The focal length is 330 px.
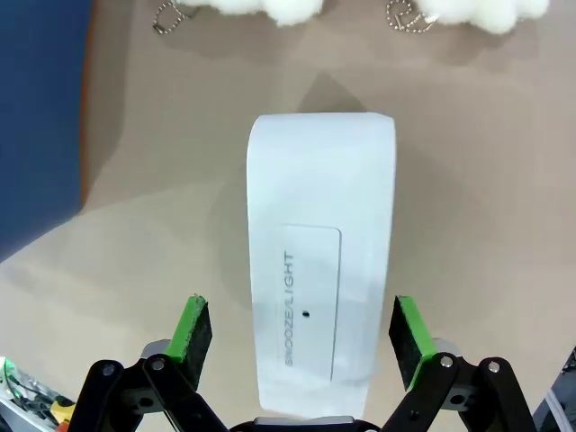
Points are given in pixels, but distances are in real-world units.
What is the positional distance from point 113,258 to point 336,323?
17.3cm

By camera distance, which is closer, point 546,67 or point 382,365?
point 546,67

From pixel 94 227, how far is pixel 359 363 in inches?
7.71

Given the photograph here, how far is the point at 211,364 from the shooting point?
22.0 centimetres

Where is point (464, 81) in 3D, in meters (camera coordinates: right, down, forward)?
(0.092, -0.074, 0.142)

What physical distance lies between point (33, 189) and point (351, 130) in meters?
0.17

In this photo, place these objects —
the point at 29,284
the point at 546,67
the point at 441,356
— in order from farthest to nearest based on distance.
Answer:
the point at 29,284 > the point at 546,67 > the point at 441,356

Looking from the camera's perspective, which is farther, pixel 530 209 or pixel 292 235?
pixel 530 209

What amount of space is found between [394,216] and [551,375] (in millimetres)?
200

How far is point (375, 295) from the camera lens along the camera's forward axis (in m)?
0.11

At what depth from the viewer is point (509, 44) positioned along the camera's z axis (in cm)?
13.0

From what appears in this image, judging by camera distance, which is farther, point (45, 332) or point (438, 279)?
point (45, 332)

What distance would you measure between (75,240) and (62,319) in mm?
94

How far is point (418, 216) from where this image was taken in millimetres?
166

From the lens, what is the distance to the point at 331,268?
0.11 meters

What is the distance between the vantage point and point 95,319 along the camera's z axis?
232mm

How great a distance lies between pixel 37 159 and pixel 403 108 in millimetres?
203

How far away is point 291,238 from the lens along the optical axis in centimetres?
10.6

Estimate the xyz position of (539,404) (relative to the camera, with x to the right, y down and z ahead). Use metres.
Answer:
(0.217, 0.158, 0.188)

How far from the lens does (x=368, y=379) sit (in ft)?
0.39

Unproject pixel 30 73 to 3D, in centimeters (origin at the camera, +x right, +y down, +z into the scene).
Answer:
(-14.0, -8.0, 12.2)

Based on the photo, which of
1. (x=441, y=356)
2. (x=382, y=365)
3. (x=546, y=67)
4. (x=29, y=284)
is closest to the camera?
(x=441, y=356)

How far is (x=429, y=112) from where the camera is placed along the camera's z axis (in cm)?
15.1
